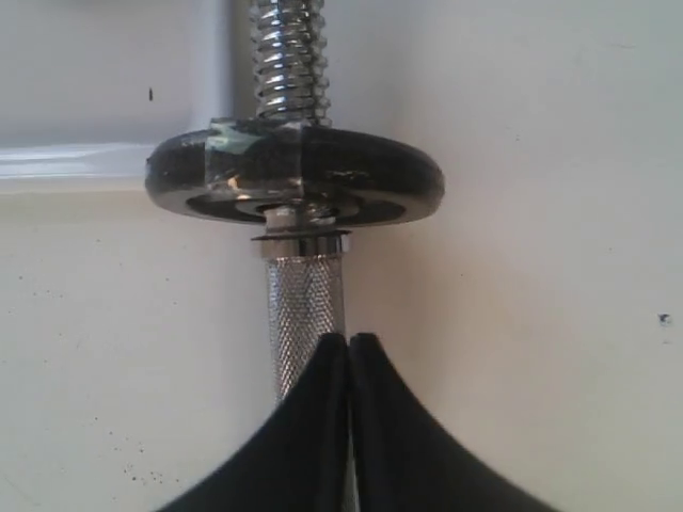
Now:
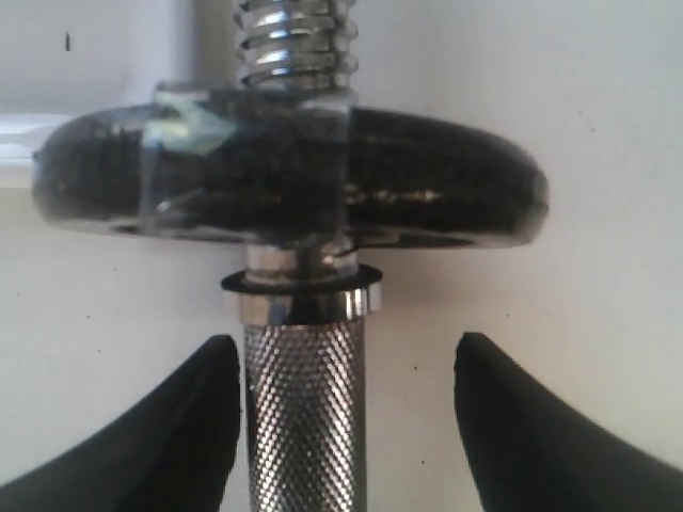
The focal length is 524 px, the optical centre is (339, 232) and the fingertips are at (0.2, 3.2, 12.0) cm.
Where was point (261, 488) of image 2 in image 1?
[277, 364]
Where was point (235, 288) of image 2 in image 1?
[259, 239]
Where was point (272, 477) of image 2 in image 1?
[284, 353]
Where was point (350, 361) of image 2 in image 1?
[329, 283]
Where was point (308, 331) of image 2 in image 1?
[302, 263]
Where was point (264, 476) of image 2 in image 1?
[280, 354]
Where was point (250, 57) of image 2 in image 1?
[263, 101]
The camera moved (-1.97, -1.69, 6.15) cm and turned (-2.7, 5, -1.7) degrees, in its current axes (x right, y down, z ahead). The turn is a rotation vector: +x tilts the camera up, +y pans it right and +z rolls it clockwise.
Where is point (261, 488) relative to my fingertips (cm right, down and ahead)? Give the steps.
In image 1: (277, 364)
Lens distortion: small
Corrected for the turn = (277, 364) rotated by (2.7, -5, 1.7) degrees = (227, 337)
Shift in y = 337 - 488 = -151 px
Pixels from centre = 337 - 232 = 105 px
Depth = (focal length * move down - pixels from centre * move ahead) / shift = (524 * (-1.69) - 105 * 6.15) / (-151) = (-885.56 - 645.75) / (-151) = -1531.31 / (-151) = 10.1 cm
Right of the camera = (x - centre x) * depth / focal length = (261 - 339) * 10.1 / 524 = -1.5 cm
Down from the camera = (y - centre y) * depth / focal length = (488 - 232) * 10.1 / 524 = 4.9 cm
Offset = (right, down, depth) - fingertips = (-1.5, 4.9, 10.1) - (0.2, 3.2, 12.0) = (-1.7, 1.7, -1.9) cm
Between the fingers? yes
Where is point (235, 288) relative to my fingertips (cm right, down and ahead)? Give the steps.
In image 1: (259, 239)
Lens distortion: small
Corrected for the turn = (259, 239) rotated by (2.7, -5, 1.7) degrees = (212, 211)
Shift in y = 211 - 288 = -77 px
Pixels from centre = 211 - 232 = -21 px
Depth = (focal length * move down - pixels from centre * move ahead) / shift = (524 * (-1.69) - (-21) * 6.15) / (-77) = (-885.56 - (-129.15)) / (-77) = -756.41 / (-77) = 9.8 cm
Right of the camera = (x - centre x) * depth / focal length = (235 - 339) * 9.8 / 524 = -1.9 cm
Down from the camera = (y - centre y) * depth / focal length = (288 - 232) * 9.8 / 524 = 1.0 cm
Offset = (right, down, depth) - fingertips = (-1.9, 1.0, 9.8) - (0.2, 3.2, 12.0) = (-2.1, -2.2, -2.2) cm
Between the fingers? no
